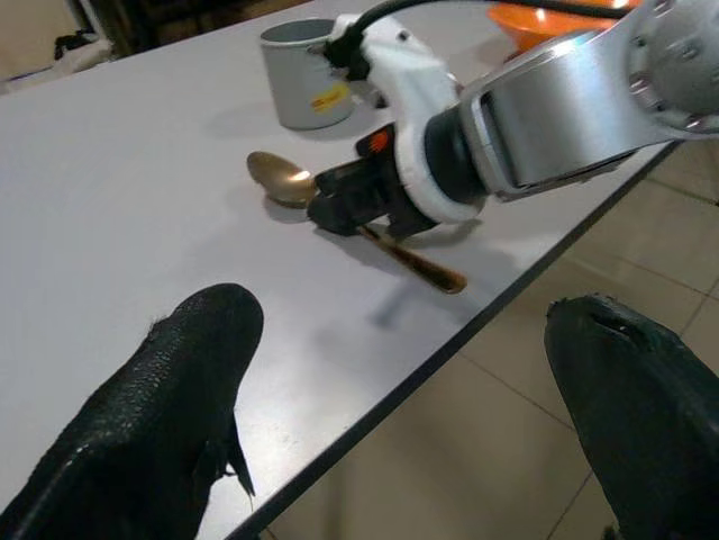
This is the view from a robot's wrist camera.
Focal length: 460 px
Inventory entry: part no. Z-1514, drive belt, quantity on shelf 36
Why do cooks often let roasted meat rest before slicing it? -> Resting helps the meat keep more of its juices when it is cut.
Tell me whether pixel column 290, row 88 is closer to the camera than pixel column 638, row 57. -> No
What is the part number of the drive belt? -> Z-1514
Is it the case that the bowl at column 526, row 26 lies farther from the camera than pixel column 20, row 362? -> Yes
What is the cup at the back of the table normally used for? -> Holding drinks
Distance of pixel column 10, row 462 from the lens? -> 8.3 inches
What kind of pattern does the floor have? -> Square tiles with thin lines between them
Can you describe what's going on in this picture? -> A robot arm with a black gripper is at a gold-coloured spoon on a pale table, with a grey mug and an orange bowl nearby and two dark gripper fingers in the foreground.
